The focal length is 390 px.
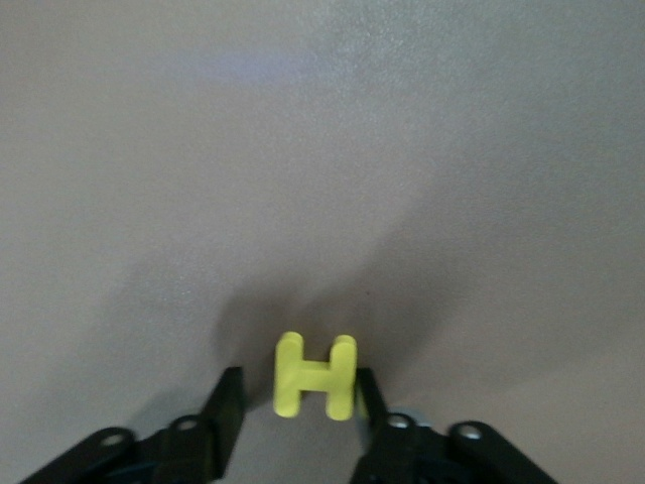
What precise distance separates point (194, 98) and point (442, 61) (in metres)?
0.090

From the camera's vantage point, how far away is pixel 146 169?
0.476 feet

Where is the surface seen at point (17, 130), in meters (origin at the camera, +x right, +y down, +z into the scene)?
(-0.115, -0.042, 0.144)

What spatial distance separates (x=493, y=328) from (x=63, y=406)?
0.179 metres

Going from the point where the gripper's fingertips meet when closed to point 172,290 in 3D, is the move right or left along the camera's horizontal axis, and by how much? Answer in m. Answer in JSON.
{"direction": "left", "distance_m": 0.049}

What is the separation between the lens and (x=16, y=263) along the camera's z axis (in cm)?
15.3

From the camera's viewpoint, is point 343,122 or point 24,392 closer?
point 343,122

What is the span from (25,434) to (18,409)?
1.1 cm

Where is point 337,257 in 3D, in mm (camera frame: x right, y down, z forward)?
(5, 5, 148)

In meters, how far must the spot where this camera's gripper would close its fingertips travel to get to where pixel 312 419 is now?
0.015

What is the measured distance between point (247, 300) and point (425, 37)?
0.116m

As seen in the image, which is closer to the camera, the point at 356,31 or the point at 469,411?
the point at 356,31

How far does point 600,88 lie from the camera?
135mm

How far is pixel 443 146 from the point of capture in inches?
5.53

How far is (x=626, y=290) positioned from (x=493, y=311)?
50 mm

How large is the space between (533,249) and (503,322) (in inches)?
1.18

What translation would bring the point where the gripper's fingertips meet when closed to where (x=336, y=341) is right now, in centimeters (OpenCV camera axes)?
(1.5, -2.2, -1.4)

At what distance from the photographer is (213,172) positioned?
0.145m

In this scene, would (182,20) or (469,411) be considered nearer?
(182,20)

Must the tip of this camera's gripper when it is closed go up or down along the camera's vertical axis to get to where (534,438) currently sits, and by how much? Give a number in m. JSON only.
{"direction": "down", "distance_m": 0.020}

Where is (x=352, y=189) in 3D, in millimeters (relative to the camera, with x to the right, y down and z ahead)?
(10, -20, 144)

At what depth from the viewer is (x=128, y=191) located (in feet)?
0.481

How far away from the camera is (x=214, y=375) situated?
0.157 meters

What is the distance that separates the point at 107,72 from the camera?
0.140 m

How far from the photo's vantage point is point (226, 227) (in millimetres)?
148
